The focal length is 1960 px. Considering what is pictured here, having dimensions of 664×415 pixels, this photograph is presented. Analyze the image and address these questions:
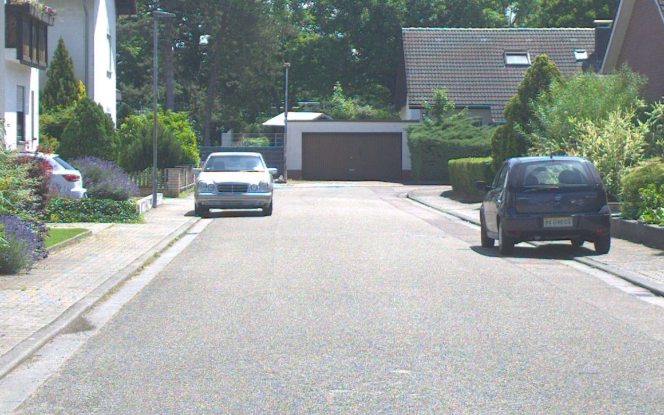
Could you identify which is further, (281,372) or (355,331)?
(355,331)

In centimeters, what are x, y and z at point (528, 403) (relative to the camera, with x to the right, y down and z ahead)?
(117, 116, 1168)

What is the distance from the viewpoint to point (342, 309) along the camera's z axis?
59.1 ft

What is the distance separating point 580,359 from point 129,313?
5550 millimetres

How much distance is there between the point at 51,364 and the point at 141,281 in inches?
325

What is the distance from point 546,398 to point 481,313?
582cm

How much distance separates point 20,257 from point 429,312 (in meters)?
6.81

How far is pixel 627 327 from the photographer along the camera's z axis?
55.1 ft

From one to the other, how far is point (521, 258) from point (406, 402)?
1504 cm

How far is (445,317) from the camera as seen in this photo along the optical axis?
1720 centimetres

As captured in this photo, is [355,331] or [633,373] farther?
[355,331]

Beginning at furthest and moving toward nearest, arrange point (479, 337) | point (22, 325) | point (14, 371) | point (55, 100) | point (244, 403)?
point (55, 100) > point (22, 325) > point (479, 337) > point (14, 371) > point (244, 403)

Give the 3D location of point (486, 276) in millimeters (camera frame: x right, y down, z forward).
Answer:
(1801, 794, 22821)

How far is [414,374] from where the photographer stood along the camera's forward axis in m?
13.2

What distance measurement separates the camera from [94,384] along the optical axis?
12886 mm

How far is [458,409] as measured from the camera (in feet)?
36.9

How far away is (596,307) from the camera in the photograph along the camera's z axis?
1882 centimetres

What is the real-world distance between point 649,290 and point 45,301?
6.89 metres

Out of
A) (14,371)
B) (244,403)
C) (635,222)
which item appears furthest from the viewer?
(635,222)

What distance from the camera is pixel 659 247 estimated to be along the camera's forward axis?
28908 mm

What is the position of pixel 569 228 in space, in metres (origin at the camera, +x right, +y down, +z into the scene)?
(3.41, 0.29, 28.09)

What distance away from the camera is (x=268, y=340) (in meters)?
15.4

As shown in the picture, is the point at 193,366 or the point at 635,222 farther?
the point at 635,222
